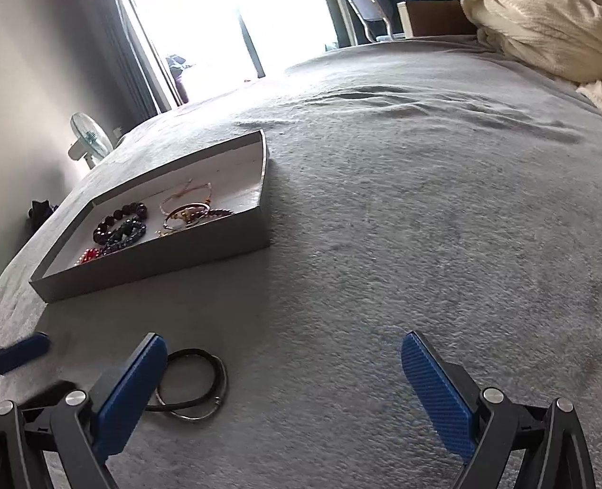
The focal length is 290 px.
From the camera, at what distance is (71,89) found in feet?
4.76

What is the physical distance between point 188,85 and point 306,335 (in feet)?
10.19

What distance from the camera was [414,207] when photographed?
8.15 inches

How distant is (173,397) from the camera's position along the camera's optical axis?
0.14 metres

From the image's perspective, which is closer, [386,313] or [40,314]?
[386,313]

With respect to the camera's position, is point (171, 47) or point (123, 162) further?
point (171, 47)

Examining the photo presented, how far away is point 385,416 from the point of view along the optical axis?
4.19 inches

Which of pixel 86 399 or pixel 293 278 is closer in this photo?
pixel 86 399

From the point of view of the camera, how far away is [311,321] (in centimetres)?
15.7

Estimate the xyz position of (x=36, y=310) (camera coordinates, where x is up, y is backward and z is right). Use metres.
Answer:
(-0.077, -0.240, -0.321)

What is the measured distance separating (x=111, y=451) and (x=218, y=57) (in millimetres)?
3091

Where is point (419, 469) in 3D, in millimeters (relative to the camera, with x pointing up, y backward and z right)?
(-88, -83, 49)

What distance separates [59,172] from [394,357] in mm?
2075

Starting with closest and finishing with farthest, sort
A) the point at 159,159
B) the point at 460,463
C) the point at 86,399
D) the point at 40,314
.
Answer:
1. the point at 86,399
2. the point at 460,463
3. the point at 40,314
4. the point at 159,159

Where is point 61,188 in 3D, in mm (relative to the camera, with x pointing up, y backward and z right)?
(381, -1371, -1510)

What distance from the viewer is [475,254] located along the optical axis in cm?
16.0

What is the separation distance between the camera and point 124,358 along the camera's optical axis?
164 mm

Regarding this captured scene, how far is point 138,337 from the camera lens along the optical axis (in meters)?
0.18

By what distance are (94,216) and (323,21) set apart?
2.57m

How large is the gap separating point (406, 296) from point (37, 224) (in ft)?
5.64

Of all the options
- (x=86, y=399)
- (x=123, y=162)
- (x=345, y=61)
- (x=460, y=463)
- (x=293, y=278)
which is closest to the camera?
(x=86, y=399)

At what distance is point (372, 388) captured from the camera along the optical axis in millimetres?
118

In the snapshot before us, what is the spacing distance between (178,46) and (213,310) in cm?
316.9
